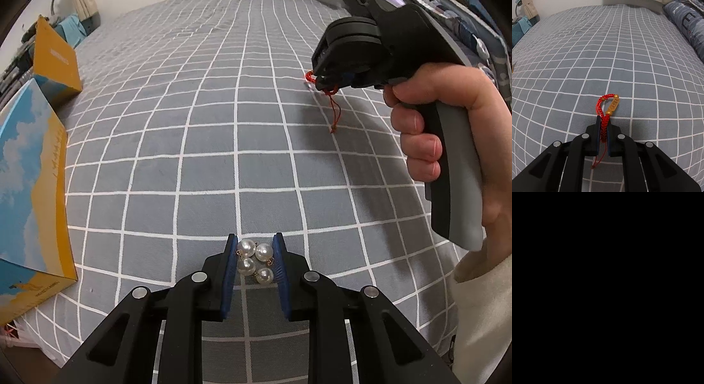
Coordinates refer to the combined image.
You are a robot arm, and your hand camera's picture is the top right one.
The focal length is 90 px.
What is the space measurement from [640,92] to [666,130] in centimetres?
8.7

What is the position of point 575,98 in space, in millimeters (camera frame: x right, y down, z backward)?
(-61, 4, -162)

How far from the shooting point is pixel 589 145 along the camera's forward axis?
0.068m

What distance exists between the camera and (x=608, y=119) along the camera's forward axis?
0.118 m

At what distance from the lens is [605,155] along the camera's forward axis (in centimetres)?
11.4

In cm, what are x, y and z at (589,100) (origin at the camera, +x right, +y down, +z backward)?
(-3.2, 0.9, -15.9)

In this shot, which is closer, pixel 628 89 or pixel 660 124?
pixel 660 124

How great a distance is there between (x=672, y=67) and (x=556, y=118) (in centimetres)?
31.4

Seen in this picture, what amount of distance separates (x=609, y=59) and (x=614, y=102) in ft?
0.415

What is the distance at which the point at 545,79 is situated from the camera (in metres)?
0.192

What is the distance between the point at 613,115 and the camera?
0.474 ft

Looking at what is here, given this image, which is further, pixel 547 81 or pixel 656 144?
pixel 547 81

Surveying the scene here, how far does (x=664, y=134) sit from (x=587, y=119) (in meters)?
0.137

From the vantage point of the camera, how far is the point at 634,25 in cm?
36.9

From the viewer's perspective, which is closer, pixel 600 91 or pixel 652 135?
pixel 652 135

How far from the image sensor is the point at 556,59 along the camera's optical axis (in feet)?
0.761

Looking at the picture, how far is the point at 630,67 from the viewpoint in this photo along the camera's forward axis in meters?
0.203
